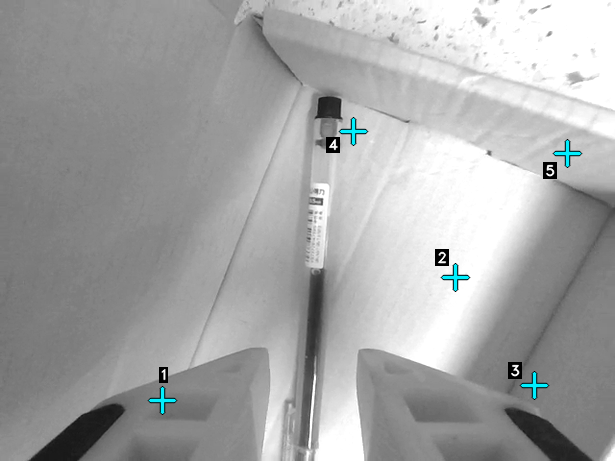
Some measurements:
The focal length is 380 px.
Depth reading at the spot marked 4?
0.121 metres
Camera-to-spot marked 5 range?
0.087 metres
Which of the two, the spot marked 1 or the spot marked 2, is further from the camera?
the spot marked 2
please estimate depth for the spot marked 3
0.103 metres
